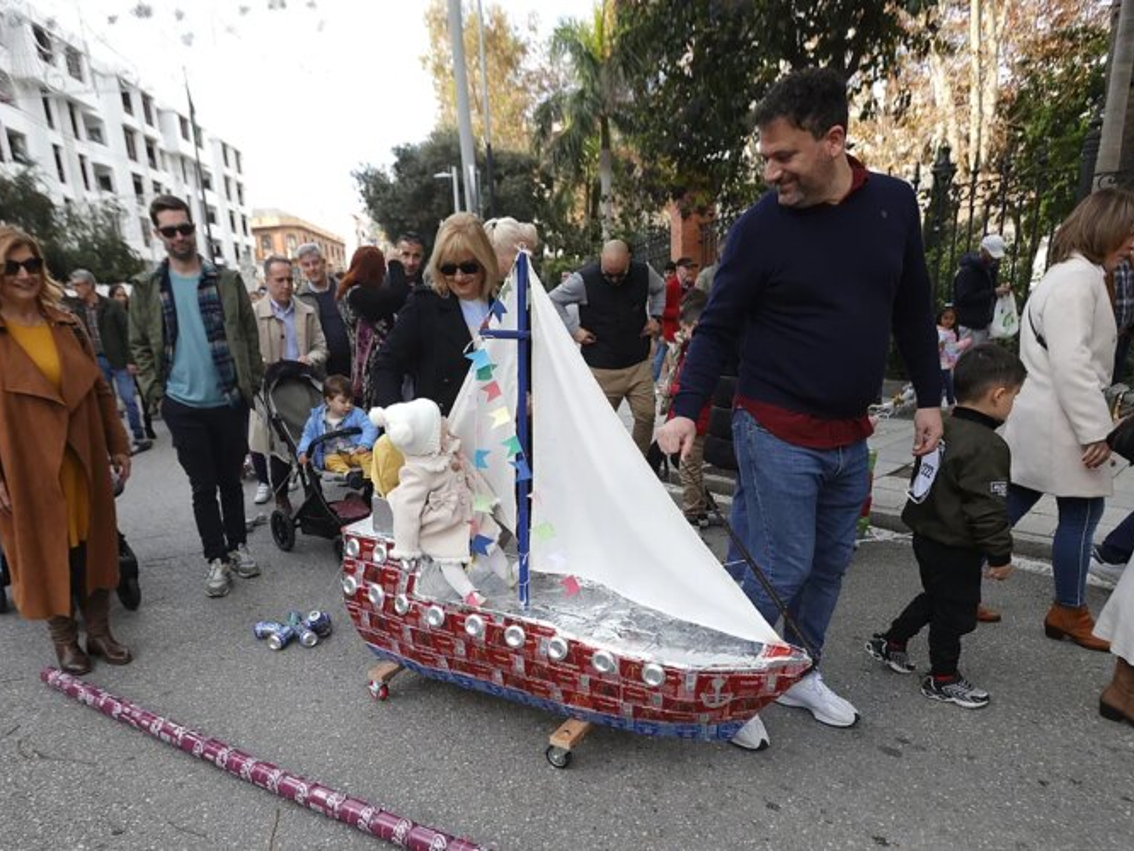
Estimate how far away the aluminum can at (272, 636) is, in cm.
340.0
